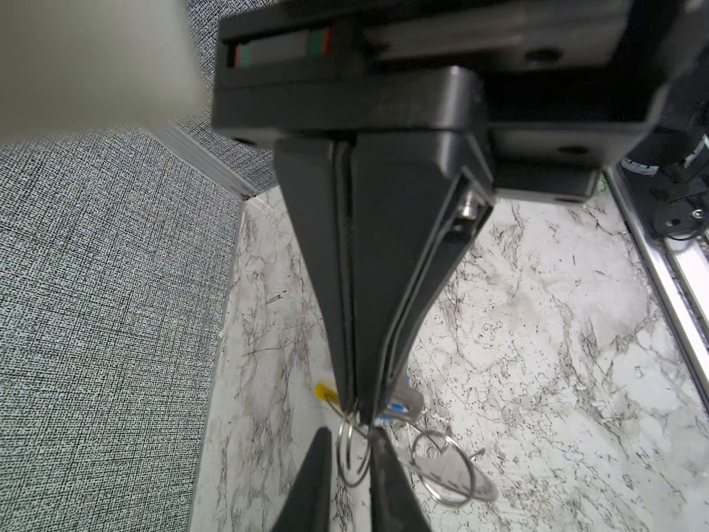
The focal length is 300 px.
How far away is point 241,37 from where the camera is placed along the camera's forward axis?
0.076m

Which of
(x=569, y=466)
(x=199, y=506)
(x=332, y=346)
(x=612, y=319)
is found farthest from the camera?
(x=199, y=506)

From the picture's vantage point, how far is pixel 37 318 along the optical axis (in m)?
0.440

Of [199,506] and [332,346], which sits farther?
[199,506]

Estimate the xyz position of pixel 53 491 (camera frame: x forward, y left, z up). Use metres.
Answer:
(0.411, 0.437, -0.305)

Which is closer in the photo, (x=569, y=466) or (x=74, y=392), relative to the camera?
(x=569, y=466)

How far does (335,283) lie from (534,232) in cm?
40.5

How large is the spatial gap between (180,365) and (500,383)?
592 mm

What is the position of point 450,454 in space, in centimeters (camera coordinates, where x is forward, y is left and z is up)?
(35.3, -11.4, -21.1)

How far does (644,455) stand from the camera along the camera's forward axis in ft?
0.910

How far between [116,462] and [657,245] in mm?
814

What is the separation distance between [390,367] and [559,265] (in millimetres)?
370

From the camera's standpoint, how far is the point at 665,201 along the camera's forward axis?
0.332 metres

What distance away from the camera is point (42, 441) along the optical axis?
41.2 centimetres

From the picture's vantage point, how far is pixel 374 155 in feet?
0.199

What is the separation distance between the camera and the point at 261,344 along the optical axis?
1.893ft

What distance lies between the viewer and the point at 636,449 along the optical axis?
0.281 m

